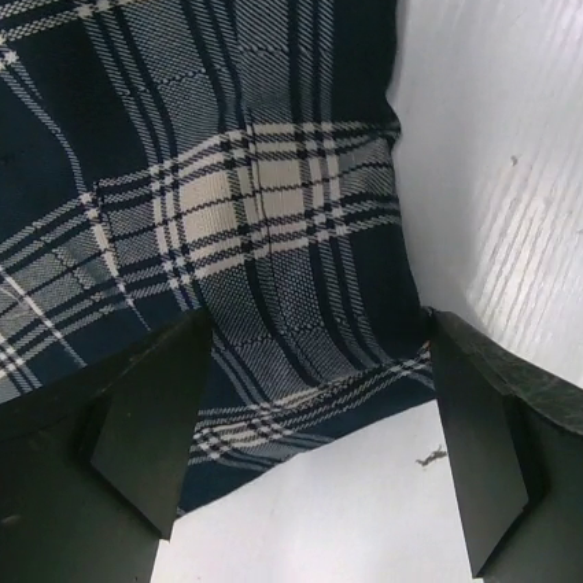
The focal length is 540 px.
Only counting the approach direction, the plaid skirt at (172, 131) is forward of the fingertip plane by 4.5 centimetres.
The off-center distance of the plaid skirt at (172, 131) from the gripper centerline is 4.2 centimetres to the left.
